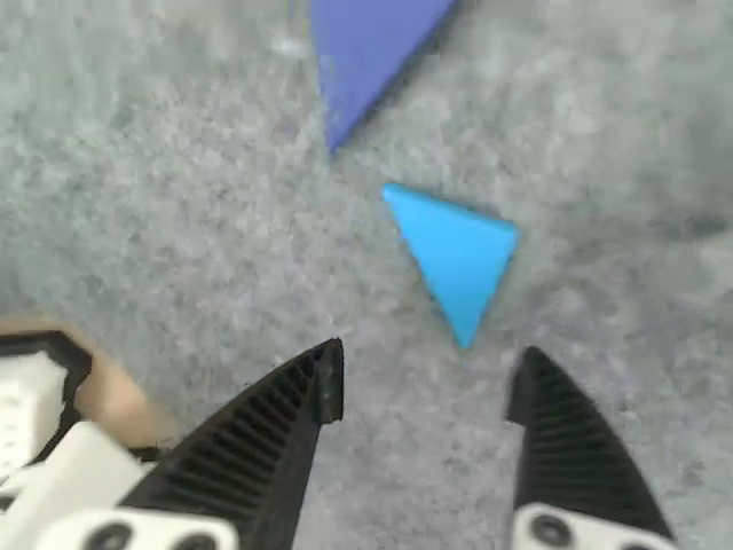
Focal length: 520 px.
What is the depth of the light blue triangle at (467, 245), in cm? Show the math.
Physical size ≈ 2.5 cm
Endpoints: (420, 268), (512, 224)
Apparent size = √((512 - 420)² + (268 - 224)²) = 102 px
Distance from the camera = focal length × physical size / apparent size = 520 × 2.5 / 102 = 12.7 cm
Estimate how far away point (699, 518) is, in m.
0.181
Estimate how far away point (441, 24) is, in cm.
11.6
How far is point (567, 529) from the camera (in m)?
0.073
